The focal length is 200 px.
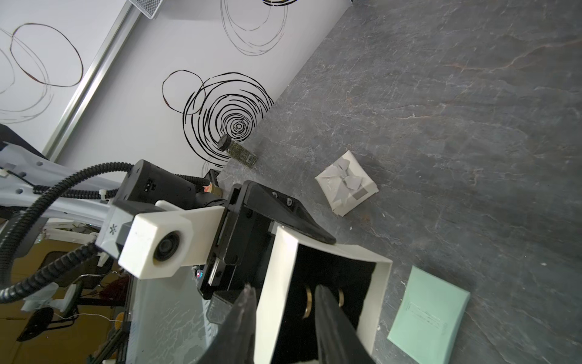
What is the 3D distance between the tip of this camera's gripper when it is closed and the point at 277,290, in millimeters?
24

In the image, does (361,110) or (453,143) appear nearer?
(453,143)

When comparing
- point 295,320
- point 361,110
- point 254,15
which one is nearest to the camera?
point 295,320

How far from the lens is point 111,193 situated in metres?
0.244

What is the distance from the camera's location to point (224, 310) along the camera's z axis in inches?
6.19

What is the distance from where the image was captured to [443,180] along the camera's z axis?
0.273 meters

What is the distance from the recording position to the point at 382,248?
11.28 inches

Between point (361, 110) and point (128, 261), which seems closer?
point (128, 261)

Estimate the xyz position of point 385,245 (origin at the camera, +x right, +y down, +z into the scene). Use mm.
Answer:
(141, 84, 286)

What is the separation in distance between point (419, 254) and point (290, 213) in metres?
0.203

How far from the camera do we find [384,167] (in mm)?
332

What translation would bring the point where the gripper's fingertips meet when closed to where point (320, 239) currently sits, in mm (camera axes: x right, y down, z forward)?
(24, -13, 45)

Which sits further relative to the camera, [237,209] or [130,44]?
[130,44]

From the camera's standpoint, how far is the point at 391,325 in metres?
0.246

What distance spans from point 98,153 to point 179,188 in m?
0.560

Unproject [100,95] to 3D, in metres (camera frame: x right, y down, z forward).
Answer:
(-0.483, -0.210, 0.529)

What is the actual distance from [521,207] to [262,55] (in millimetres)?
666

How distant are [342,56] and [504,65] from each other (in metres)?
0.328

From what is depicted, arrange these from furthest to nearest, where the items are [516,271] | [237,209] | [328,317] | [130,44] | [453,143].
[130,44], [453,143], [516,271], [237,209], [328,317]

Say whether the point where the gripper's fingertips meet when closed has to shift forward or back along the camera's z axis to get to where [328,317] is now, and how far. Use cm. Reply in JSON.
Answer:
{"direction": "back", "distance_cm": 2.2}

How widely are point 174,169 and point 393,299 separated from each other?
0.708m

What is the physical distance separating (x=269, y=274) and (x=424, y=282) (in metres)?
0.192

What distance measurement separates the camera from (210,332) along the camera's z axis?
0.433 m

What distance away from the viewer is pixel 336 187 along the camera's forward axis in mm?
326

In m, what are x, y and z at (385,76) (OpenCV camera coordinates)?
(0.201, -0.197, 0.409)

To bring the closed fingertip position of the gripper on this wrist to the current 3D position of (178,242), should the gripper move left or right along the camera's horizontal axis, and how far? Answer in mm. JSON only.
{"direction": "left", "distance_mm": 73}

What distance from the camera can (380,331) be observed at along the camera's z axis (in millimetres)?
252
